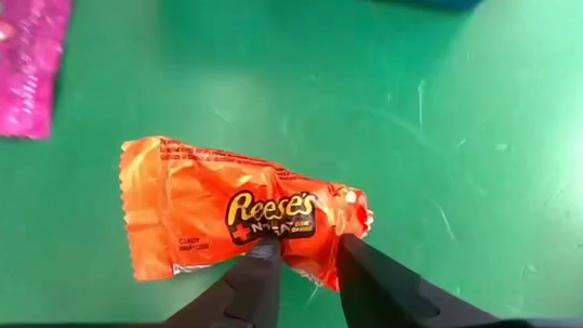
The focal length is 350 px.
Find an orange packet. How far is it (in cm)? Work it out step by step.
Location: (211, 198)
Endpoints: (123, 206), (371, 220)
Size in the image = sqrt((371 - 123)**2 + (220 - 206)**2) = 248 px
Real size ~ 7.3 cm
Depth = focal length * real size / size in the image = 350 * 7.3 / 248 = 10.3 cm
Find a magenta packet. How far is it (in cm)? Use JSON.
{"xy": [1, 37], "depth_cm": 13.9}
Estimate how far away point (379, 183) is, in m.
0.14
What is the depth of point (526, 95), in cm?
16.3
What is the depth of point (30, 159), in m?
0.13
